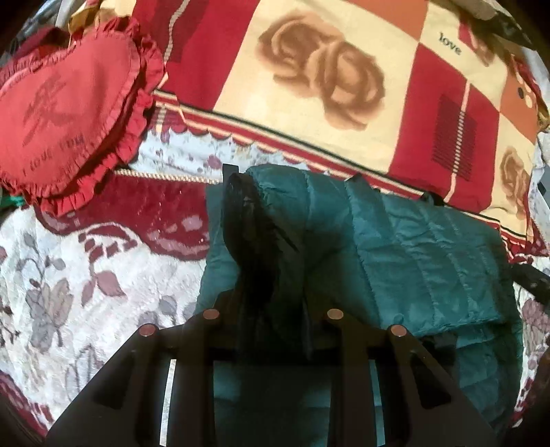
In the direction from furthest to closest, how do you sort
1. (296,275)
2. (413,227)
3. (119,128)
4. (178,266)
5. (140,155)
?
(140,155), (119,128), (178,266), (413,227), (296,275)

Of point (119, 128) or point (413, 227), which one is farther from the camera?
point (119, 128)

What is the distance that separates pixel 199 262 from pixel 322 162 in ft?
0.700

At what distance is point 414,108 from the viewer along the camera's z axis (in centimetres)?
24.9

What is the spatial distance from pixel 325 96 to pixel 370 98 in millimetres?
72

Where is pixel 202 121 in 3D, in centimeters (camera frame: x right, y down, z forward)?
(-10.2, -15.3, 27.4)

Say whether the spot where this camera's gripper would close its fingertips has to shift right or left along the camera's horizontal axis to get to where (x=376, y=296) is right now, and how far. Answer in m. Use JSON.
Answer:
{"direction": "right", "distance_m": 0.066}

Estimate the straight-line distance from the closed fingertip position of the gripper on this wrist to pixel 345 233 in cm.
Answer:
6.4

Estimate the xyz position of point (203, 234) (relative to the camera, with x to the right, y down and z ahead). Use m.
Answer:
(-0.086, 0.011, 0.257)

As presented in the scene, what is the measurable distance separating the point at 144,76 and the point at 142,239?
28.5cm

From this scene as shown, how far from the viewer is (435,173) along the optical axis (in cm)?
27.5

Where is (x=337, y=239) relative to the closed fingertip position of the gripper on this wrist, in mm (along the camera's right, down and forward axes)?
(46, -25, 13)

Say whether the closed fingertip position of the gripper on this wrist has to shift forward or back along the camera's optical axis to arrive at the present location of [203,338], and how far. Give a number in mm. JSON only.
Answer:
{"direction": "back", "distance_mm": 67}

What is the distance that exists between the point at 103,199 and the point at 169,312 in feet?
0.767

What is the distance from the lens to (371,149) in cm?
27.6

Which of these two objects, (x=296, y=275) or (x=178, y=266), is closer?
(x=296, y=275)

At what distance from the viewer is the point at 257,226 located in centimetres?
11.0

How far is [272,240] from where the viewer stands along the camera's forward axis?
10.8 cm

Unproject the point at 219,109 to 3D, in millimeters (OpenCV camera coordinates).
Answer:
(-77, -168, 269)

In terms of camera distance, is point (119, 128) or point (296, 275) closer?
point (296, 275)

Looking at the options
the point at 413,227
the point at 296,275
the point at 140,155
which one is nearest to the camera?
the point at 296,275

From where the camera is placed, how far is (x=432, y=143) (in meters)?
0.262

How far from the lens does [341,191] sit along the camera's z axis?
0.166 m

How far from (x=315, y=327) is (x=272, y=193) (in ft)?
0.294

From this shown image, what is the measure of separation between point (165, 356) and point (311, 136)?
0.966 feet

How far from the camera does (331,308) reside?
8.0 centimetres

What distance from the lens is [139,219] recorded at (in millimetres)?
267
